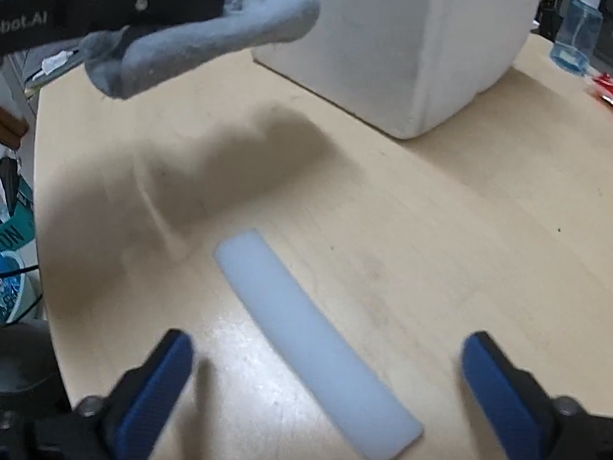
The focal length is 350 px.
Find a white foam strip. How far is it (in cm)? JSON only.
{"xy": [346, 387], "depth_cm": 11.7}
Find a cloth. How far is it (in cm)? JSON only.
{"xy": [271, 4], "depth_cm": 11.1}
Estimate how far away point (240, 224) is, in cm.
16.0
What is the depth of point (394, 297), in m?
0.138
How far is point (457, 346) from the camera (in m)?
0.125
